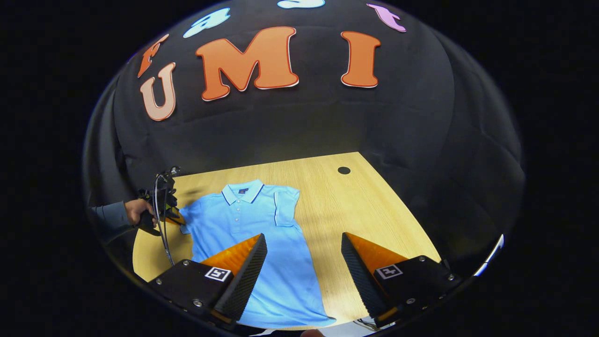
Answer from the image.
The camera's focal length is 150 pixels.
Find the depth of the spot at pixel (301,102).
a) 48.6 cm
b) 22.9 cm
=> a
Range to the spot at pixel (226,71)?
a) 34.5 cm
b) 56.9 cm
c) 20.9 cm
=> a
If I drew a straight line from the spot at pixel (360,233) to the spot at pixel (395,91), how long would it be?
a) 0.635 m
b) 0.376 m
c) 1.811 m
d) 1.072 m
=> a
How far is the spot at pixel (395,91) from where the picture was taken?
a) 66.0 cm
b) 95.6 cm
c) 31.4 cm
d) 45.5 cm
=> d
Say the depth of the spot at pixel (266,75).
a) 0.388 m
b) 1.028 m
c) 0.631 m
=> a
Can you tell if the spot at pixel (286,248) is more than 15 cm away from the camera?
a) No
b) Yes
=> b
